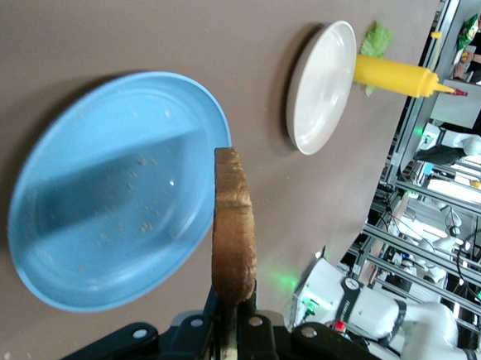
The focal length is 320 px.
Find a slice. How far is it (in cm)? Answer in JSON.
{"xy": [233, 222], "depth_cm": 12.5}
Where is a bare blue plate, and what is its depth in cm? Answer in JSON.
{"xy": [93, 213], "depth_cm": 24.9}
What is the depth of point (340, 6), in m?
0.503
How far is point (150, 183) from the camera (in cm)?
28.7
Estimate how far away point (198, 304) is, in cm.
45.6
